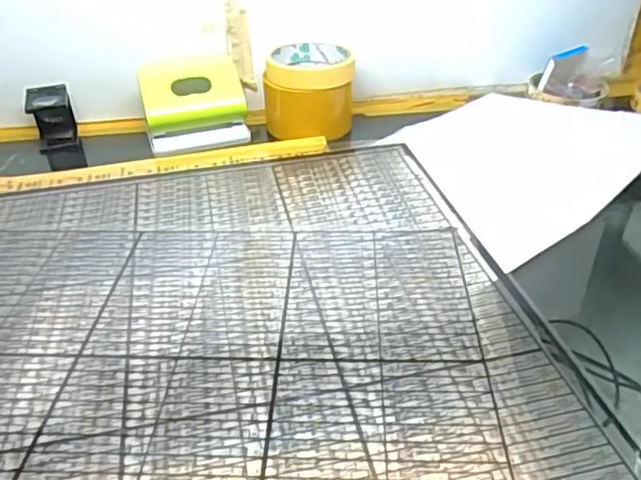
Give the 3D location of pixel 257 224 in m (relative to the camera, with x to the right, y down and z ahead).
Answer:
(-0.051, -0.013, 0.483)

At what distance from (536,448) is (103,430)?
8.91 inches

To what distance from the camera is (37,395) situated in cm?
34.0

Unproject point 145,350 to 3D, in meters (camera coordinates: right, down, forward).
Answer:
(-0.108, 0.068, 0.368)

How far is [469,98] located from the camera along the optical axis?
2.288 feet

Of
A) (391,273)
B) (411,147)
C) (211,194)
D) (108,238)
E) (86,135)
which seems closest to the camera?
(391,273)

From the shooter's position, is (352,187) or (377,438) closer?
(377,438)

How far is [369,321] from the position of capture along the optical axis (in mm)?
385

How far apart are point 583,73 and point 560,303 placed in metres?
0.437

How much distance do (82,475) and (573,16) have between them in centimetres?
66.3

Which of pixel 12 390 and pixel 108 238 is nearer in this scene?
pixel 12 390

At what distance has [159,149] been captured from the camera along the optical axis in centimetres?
59.9

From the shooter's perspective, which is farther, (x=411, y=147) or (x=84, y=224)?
(x=411, y=147)

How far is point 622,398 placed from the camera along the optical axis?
53.6 cm

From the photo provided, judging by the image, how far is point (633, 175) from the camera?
517 millimetres

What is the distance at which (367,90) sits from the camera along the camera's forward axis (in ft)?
2.302

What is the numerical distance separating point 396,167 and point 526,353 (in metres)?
0.245

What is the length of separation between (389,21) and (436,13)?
5.6 centimetres

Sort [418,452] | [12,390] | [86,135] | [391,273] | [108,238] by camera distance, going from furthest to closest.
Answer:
[86,135] > [108,238] > [391,273] > [12,390] > [418,452]

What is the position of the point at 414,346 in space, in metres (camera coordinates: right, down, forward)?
(0.058, 0.065, 0.365)

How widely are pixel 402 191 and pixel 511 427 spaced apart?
0.249m

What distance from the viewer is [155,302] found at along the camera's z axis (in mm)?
405

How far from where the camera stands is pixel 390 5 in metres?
0.673
